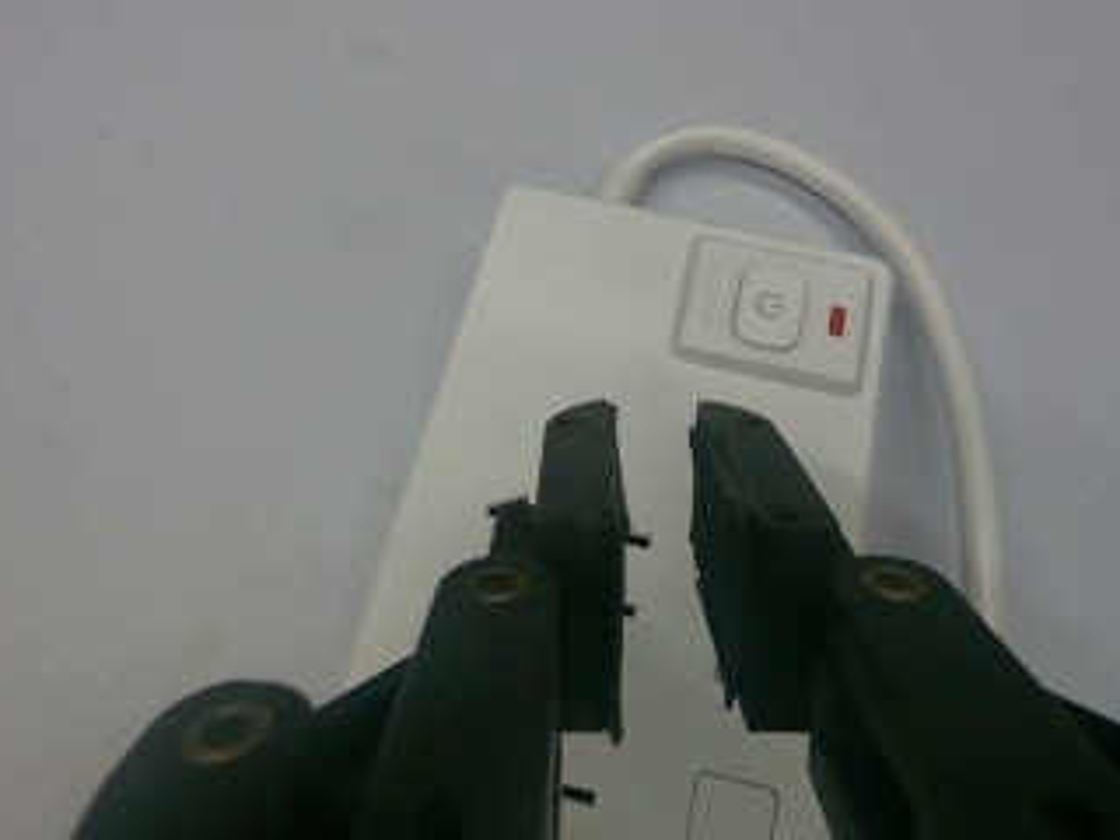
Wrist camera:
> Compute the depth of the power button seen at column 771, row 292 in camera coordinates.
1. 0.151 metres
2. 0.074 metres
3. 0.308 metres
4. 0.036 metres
1. 0.151 metres
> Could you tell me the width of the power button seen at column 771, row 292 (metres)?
0.013 metres
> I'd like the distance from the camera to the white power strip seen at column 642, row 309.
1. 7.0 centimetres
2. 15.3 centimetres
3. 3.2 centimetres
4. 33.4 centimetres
2. 15.3 centimetres
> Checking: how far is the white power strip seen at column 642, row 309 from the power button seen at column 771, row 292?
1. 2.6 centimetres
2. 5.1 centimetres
1. 2.6 centimetres
